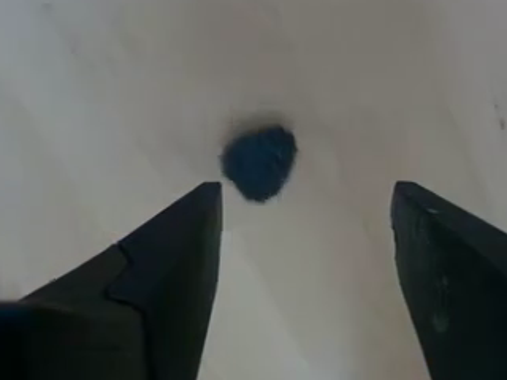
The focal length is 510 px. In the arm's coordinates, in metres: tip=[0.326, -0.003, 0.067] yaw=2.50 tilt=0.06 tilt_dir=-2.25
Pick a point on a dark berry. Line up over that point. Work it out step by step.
Dark berry: at (259, 162)
Spot straight below the gripper: (290, 101)
Error right in the picture: about -0.012 m
Error up in the picture: about -0.023 m
Picture right, in the arm's axes = (cos(yaw), sin(yaw)) = (cos(2.50), sin(2.50)) = (-0.801, 0.598)
Picture up, in the arm's axes = (-sin(yaw), cos(yaw)) = (-0.598, -0.801)
Move = error right * picture right + error up * picture up = -0.012 * (-0.801, 0.598) + (-0.023) * (-0.598, -0.801) = (0.023, 0.011) m
Goal = tip + move = (0.326, -0.003) + (0.023, 0.011) = (0.349, 0.008) m
Length of the move = sqrt(0.023^2 + 0.011^2) = 0.025 m
Lined up already (within 0.02 m)? 0.025 >= 0.02, so no
